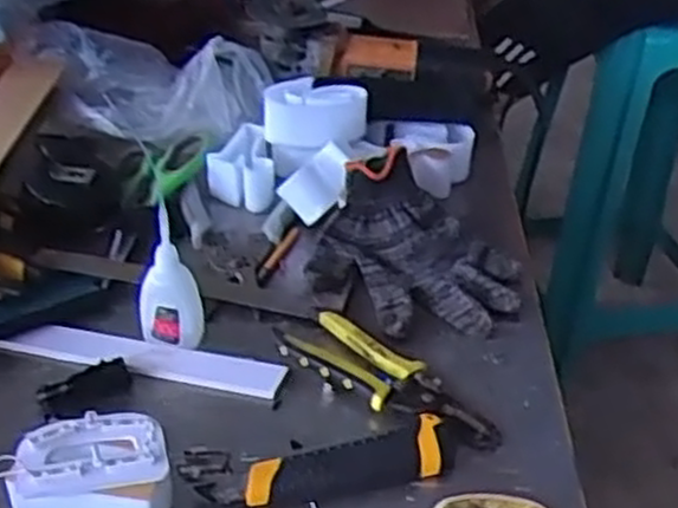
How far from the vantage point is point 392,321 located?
2.299 ft

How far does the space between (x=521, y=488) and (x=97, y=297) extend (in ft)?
1.15

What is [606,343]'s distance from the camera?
1.83 metres

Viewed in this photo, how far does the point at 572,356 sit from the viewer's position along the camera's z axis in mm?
1809

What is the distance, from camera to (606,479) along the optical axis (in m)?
1.64

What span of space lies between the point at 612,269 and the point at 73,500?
65.58 inches

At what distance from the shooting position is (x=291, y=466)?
56.2cm

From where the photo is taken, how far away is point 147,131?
89.5cm

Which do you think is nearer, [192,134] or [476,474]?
[476,474]

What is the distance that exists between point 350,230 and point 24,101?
1.245ft

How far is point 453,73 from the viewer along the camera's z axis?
3.403 ft

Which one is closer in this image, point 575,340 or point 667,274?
point 575,340

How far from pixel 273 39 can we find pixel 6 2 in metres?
0.27

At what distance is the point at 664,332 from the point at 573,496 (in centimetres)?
137.7

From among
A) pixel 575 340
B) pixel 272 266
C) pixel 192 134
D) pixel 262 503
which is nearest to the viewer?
pixel 262 503

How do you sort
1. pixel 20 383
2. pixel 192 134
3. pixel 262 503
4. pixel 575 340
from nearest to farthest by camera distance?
pixel 262 503 < pixel 20 383 < pixel 192 134 < pixel 575 340

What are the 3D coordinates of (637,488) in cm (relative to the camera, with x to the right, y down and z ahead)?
(51.9, 40.9, 159.8)

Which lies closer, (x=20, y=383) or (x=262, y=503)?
(x=262, y=503)

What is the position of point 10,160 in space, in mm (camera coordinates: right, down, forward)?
(-299, -85, 858)

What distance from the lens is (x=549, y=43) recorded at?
144.8 centimetres

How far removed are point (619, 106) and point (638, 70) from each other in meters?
0.08

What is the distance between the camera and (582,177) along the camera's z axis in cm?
171.7

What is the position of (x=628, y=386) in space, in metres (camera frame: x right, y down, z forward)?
(0.567, 0.260, 1.803)
